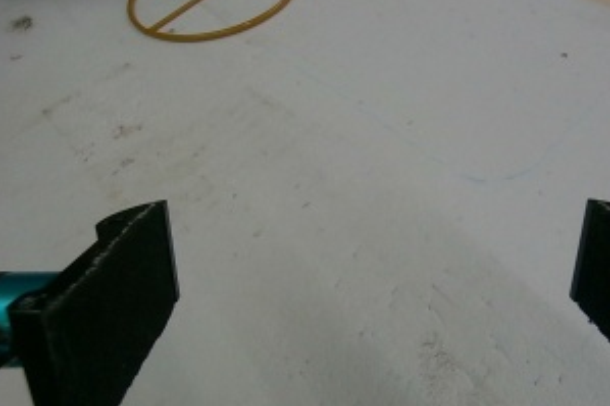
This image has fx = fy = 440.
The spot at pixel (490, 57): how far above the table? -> 0.000 m.
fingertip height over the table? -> 0.108 m.
